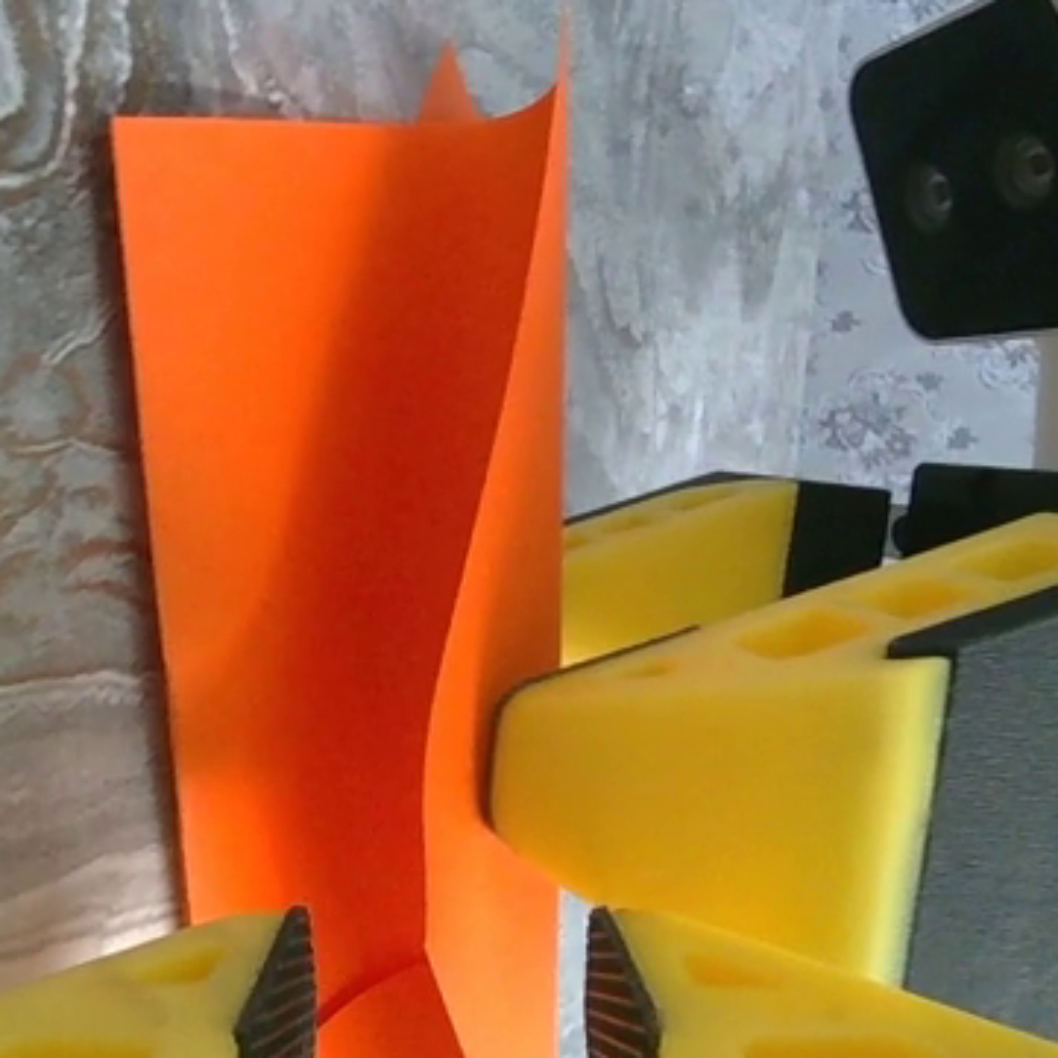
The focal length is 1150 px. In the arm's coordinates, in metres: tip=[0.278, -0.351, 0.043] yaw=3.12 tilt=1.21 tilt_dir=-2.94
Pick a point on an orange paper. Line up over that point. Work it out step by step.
Orange paper: at (344, 288)
Spot straight below the gripper: (149, 902)
Gap right in the image ≈ 0.025 m
Gap up in the image ≈ 0.054 m
Image right, in the arm's axes = (cos(yaw), sin(yaw)) = (cos(3.12), sin(3.12)) = (-1.000, 0.022)
Image up, in the arm's axes = (-sin(yaw), cos(yaw)) = (-0.022, -1.000)
Move = gap right * image right + gap up * image up = 0.025 * (-1.000, 0.022) + 0.054 * (-0.022, -1.000) = (-0.026, -0.053) m
Goal = tip + move = (0.278, -0.351) + (-0.026, -0.053) = (0.252, -0.404) m
Length of the move = sqrt((-0.026)^2 + (-0.053)^2) = 0.059 m
Lined up to begin with (within 0.02 m)? 0.059 >= 0.02, so no
